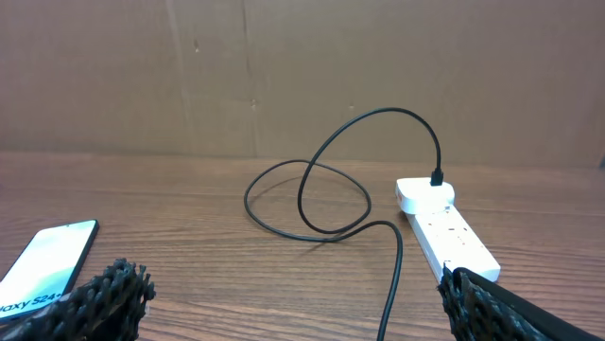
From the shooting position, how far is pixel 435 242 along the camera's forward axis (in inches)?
14.15

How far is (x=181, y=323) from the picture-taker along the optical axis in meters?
0.295

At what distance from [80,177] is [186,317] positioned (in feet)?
1.479

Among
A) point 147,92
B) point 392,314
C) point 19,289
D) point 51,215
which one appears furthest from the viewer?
point 147,92

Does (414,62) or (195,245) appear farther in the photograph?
(414,62)

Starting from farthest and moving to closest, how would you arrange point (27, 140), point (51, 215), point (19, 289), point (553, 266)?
point (27, 140), point (51, 215), point (553, 266), point (19, 289)

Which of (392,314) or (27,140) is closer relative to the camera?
(392,314)

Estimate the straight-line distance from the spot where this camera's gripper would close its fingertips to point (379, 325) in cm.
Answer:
22.6

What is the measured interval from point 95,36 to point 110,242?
1.395 feet

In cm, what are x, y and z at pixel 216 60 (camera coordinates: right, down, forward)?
(-15.7, -20.5, 57.9)

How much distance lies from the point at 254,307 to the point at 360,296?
0.362ft

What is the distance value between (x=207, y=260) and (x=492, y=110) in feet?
1.770

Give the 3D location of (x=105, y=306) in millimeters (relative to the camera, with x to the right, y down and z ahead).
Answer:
(-47, 33, 74)

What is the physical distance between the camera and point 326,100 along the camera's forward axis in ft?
1.918

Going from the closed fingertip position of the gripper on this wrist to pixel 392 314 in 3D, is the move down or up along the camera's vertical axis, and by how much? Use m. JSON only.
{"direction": "down", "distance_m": 0.108}

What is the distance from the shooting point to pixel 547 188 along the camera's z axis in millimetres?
510

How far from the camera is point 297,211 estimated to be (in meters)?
0.467

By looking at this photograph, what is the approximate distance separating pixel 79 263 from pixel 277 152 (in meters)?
0.385

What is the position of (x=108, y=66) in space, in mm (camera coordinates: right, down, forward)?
(-388, -206, 615)

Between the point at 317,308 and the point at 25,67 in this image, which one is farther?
the point at 25,67

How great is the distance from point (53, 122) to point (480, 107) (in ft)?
2.953

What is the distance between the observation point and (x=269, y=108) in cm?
60.7

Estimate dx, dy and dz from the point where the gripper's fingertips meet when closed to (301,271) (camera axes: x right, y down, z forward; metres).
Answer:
(0.002, 0.083, 0.260)

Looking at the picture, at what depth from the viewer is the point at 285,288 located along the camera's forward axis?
13.11 inches

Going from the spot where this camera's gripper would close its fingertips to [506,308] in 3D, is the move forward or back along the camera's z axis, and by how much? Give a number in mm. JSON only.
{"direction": "back", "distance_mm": 25}

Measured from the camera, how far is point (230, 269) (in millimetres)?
360

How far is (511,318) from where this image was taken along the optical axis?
6.7cm
